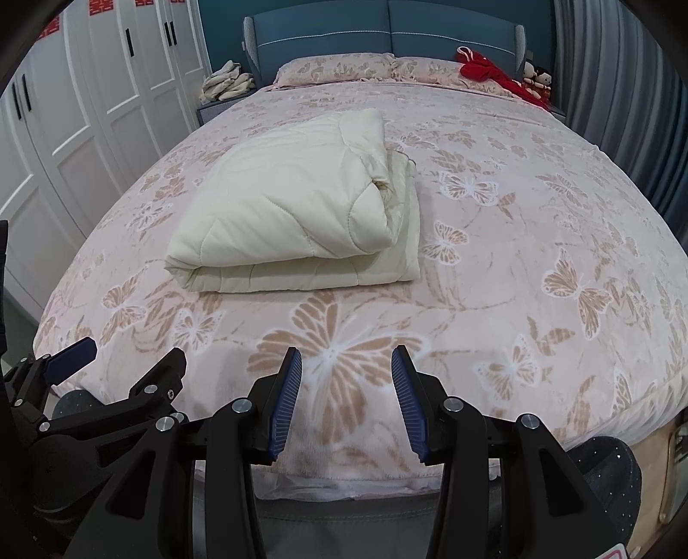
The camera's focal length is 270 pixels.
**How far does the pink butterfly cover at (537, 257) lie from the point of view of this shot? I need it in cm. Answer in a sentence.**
The scene depth at the pink butterfly cover at (537, 257) is 28.0cm.

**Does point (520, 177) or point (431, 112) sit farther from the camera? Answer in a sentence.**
Between point (520, 177) and point (431, 112), the one lying at greater depth is point (431, 112).

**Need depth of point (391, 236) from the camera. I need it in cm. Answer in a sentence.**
The distance between the lens and point (391, 236) is 18.9cm.

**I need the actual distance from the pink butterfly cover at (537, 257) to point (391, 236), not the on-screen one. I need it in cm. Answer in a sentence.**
The straight-line distance between the pink butterfly cover at (537, 257) and point (391, 236) is 23.3cm.

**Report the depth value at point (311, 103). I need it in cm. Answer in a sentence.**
Point (311, 103) is at a depth of 81.7cm.

